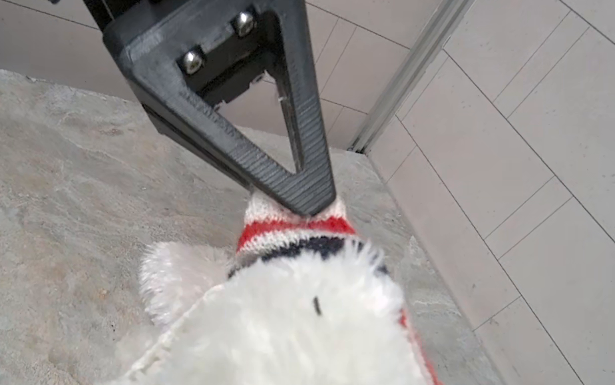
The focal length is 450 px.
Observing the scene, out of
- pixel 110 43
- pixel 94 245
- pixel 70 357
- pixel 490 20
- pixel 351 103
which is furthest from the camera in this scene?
pixel 351 103

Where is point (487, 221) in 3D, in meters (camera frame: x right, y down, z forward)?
(0.264, 0.050, 0.724)

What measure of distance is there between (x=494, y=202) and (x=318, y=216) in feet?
2.016

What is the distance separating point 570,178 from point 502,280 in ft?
0.487

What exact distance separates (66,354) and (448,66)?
2.370ft

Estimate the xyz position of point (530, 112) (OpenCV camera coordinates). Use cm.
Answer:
(30.2, -9.2, 71.2)

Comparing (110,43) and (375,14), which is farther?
(375,14)

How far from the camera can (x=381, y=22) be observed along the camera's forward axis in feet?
2.672

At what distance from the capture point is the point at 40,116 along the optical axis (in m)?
0.518

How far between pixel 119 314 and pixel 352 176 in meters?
0.502

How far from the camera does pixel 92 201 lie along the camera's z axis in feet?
1.531

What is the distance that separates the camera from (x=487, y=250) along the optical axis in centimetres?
71.4

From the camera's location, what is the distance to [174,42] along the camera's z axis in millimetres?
156

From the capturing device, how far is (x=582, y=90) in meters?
0.665

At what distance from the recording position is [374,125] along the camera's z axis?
0.919m

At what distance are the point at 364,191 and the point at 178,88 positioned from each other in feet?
2.125

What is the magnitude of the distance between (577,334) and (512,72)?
35.8 centimetres

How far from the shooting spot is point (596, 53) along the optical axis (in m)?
0.663

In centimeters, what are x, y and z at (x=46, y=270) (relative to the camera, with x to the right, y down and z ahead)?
(-24.0, 6.6, 38.0)

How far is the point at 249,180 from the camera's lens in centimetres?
16.8

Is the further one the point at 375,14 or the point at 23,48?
the point at 375,14

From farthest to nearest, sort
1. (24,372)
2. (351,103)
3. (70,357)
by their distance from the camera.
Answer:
(351,103), (70,357), (24,372)
